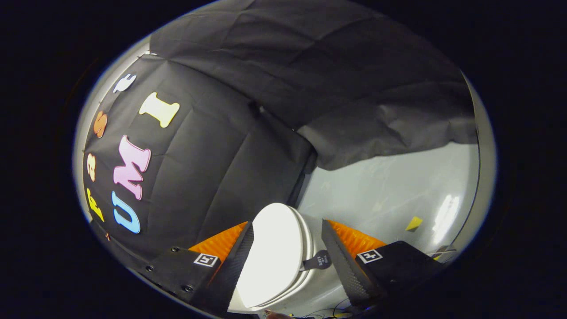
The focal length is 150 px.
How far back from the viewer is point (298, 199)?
2.913 feet

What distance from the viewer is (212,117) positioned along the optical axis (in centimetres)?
61.2

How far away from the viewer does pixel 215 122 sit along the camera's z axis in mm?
620

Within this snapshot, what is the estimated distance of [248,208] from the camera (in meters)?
0.72

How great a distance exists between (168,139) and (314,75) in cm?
73.3

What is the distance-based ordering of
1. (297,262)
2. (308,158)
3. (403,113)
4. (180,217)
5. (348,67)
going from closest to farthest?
(297,262) → (348,67) → (403,113) → (180,217) → (308,158)

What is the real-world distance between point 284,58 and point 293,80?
0.12 metres

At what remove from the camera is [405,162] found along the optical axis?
0.41 meters

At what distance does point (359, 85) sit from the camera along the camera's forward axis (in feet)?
1.35

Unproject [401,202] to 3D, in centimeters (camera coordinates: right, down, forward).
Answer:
(37.9, 13.9, 35.8)

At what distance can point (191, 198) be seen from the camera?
59.2 centimetres

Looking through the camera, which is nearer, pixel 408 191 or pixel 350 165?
pixel 408 191

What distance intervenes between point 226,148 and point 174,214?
19.94 inches

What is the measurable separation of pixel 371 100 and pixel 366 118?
0.10 m

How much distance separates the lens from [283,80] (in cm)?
51.6

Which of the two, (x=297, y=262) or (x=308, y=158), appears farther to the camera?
(x=308, y=158)

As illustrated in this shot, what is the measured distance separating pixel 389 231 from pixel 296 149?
0.68 meters

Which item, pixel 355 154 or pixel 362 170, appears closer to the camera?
pixel 362 170

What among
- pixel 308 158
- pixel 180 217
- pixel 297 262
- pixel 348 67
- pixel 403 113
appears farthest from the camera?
pixel 308 158

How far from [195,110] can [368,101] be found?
2.591 ft

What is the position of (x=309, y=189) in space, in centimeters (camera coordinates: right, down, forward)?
(13.4, 16.5, 86.7)

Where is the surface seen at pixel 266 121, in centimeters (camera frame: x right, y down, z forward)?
(-11.4, -27.6, 74.7)

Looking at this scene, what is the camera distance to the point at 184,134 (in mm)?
559
